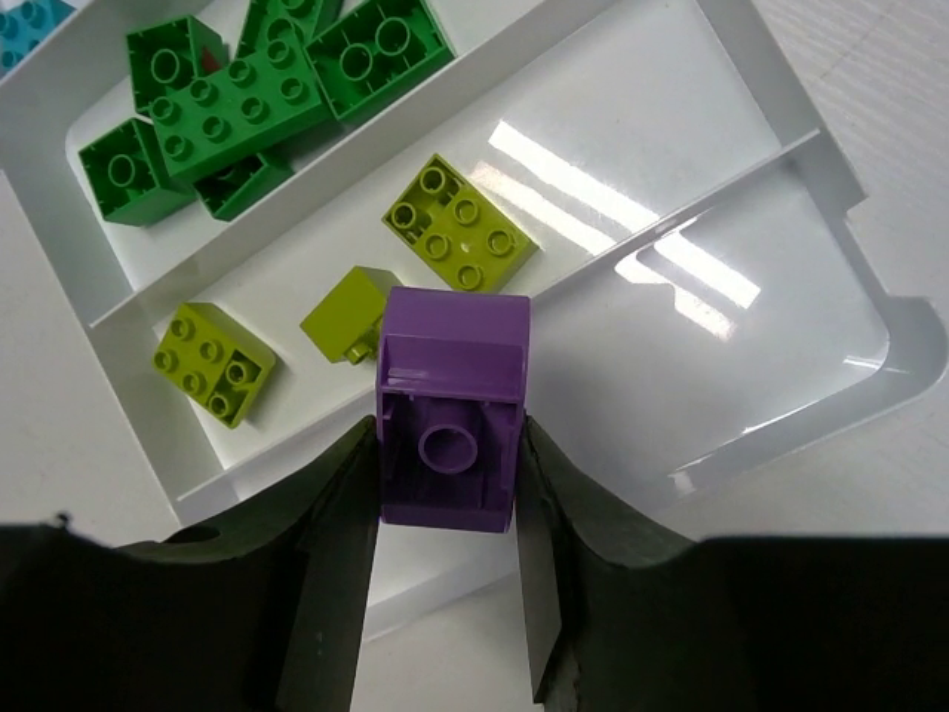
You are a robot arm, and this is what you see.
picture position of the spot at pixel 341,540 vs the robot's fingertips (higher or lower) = lower
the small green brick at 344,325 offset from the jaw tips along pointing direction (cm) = 5.9
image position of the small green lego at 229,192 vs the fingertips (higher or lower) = higher
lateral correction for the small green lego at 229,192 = left
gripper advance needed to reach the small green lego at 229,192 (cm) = 11.8
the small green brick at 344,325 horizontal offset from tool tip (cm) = left 4.0
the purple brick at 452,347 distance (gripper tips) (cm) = 2.8
